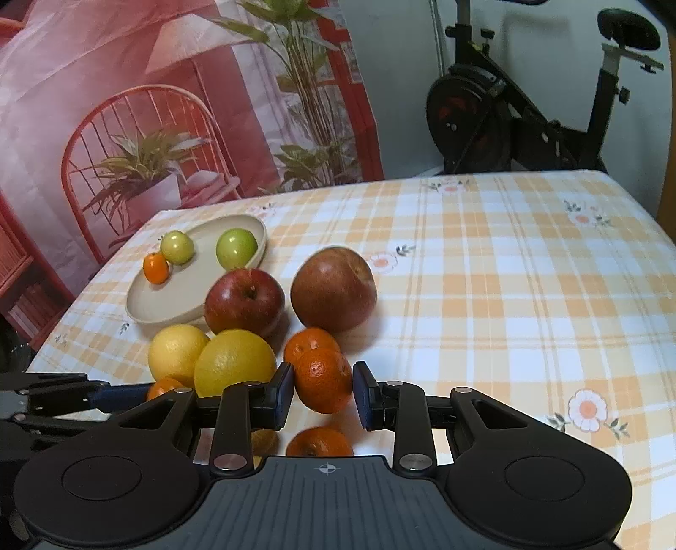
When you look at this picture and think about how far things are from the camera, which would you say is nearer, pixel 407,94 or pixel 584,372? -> pixel 584,372
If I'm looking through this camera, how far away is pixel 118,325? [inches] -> approximately 13.9 inches
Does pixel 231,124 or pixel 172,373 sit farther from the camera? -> pixel 231,124
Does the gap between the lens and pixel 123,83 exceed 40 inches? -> no
